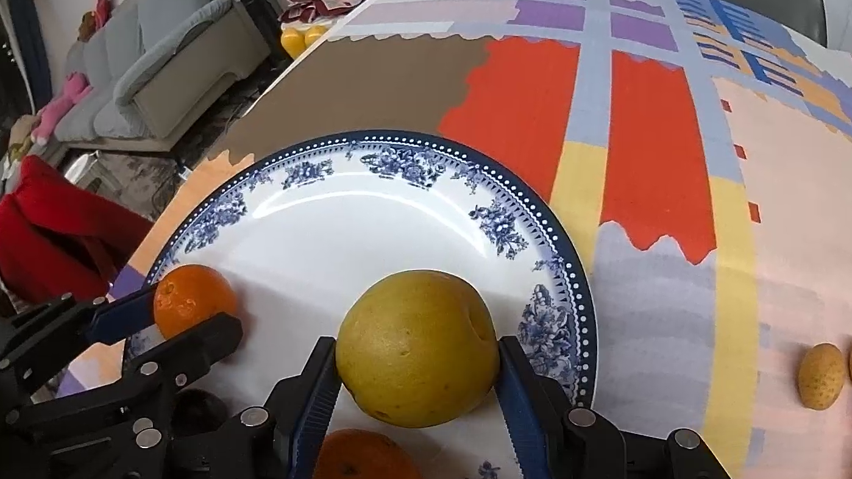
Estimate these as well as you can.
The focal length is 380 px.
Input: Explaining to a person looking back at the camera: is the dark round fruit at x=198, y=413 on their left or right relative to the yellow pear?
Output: right
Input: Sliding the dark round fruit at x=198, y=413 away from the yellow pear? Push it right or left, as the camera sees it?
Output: left
